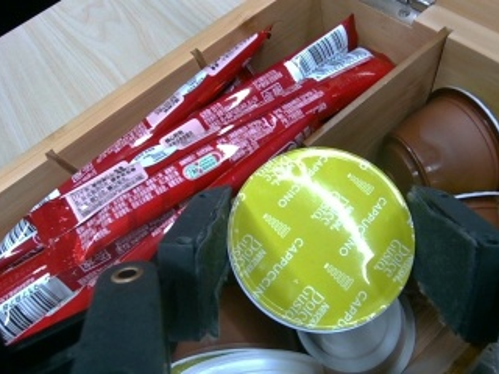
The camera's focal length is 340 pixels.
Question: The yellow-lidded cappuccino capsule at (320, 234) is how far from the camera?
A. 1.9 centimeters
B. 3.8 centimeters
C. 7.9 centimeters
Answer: C

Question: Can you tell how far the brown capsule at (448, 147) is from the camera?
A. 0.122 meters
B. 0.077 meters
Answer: A

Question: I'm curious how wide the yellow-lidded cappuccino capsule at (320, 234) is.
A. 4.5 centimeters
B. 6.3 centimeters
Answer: A

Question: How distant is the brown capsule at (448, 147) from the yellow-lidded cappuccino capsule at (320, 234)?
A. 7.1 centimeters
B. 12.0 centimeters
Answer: A

